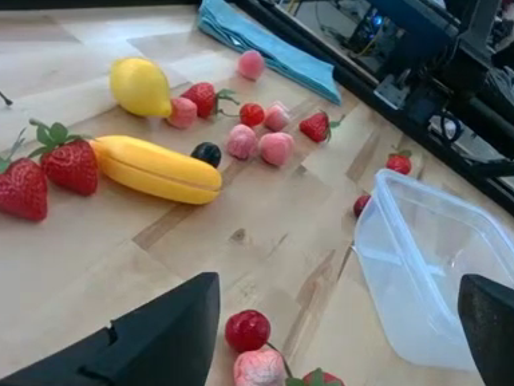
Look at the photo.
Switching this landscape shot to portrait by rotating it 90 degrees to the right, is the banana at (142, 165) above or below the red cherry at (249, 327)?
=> Above
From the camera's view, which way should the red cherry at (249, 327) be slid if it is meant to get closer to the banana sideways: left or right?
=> Left
